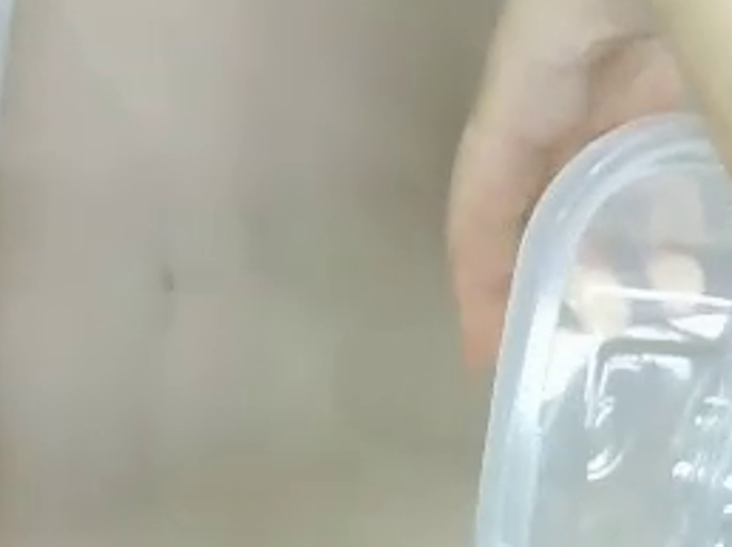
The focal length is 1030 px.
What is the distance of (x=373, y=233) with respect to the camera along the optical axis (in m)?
0.400

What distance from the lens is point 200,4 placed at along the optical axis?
0.400m

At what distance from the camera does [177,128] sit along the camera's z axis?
0.397 meters

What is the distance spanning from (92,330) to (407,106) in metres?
0.149

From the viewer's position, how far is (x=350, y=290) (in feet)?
1.306

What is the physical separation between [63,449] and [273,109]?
154mm

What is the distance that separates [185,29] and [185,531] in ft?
0.642

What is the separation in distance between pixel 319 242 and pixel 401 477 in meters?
0.097

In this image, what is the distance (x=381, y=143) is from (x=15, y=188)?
0.144 meters

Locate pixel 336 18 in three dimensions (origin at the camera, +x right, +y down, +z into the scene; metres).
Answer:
(-0.013, -0.102, 0.403)

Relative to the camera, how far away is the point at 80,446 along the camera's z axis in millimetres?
386

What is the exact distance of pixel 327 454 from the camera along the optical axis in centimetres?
39.3

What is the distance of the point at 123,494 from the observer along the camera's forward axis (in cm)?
38.6

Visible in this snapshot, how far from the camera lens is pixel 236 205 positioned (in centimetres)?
39.7

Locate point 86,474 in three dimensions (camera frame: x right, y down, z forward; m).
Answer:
(-0.110, 0.075, 0.386)

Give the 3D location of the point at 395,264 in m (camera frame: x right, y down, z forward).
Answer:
(0.011, -0.004, 0.399)

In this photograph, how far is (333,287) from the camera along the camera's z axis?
1.304 feet
